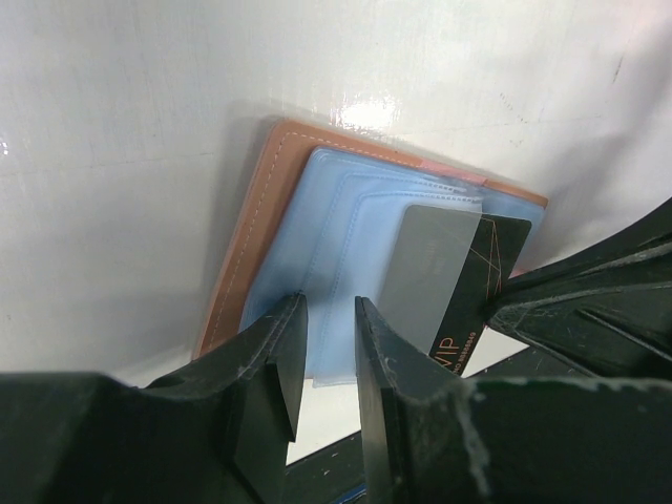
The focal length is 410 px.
pixel x=209, y=123 distance from viewpoint (cm): 11.3
pixel x=652, y=253 depth value (cm): 16.0
sensor-to-pixel x=519, y=259 distance (cm): 23.2
pixel x=405, y=483 depth (cm): 5.4
point-to-point distance pixel x=256, y=338–pixel x=652, y=253 (cm): 15.8
depth reading for pixel x=53, y=311 (cm): 11.7
